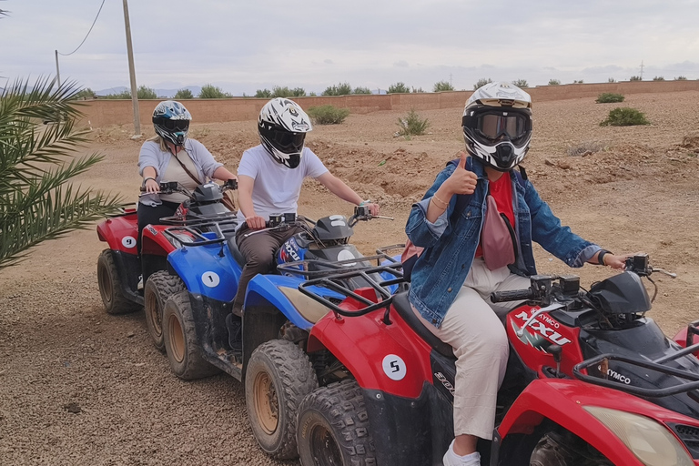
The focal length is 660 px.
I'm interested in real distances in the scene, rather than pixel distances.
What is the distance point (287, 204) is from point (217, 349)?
1248mm

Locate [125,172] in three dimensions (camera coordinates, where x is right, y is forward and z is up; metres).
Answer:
(-6.73, 19.81, 1.81)

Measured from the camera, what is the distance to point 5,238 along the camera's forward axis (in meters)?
5.61

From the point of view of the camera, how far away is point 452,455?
2.79 metres

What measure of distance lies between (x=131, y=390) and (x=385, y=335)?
2.70m

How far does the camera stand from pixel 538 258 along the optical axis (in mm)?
8352

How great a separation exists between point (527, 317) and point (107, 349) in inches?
175

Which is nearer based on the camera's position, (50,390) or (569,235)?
(569,235)

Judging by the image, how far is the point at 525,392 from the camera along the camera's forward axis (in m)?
2.41

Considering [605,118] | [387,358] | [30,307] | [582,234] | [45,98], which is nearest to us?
[387,358]

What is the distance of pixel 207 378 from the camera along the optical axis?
534 centimetres

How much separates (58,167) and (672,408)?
5830 mm

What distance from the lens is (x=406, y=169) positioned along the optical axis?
47.1 ft

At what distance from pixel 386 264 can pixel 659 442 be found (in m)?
2.57

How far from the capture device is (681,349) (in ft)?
8.32

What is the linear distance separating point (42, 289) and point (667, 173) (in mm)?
10805

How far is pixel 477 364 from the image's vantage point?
271 centimetres

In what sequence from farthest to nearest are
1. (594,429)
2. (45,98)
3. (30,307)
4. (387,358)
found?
(30,307), (45,98), (387,358), (594,429)

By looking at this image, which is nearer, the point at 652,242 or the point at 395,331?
the point at 395,331

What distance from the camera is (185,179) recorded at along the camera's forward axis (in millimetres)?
6695

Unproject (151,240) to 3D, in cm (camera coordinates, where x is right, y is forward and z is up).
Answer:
(-189, 631, -7)

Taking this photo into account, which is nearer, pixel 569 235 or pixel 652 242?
pixel 569 235

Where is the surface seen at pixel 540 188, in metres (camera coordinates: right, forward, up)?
(3.46, 11.99, 0.80)
